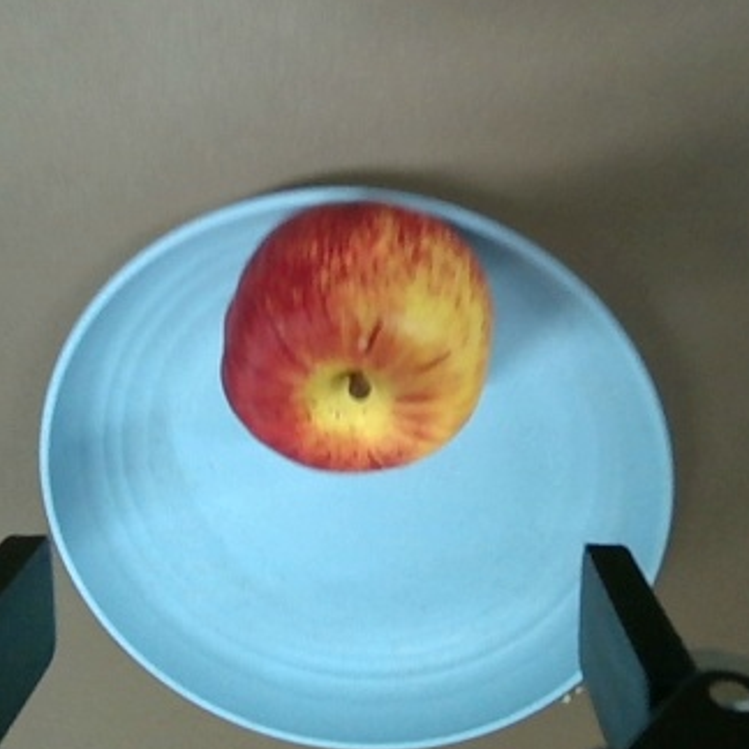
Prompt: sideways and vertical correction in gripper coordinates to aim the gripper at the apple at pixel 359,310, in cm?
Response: 0.7 cm right, then 4.5 cm up

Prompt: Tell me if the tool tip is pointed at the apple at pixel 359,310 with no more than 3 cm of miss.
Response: no

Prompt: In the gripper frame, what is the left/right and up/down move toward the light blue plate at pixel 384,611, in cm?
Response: 1.4 cm right, then 7.5 cm down

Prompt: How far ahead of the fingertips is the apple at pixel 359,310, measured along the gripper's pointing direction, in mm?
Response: approximately 53 mm

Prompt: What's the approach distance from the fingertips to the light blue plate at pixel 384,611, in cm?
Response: approximately 14.3 cm

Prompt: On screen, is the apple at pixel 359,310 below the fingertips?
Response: no

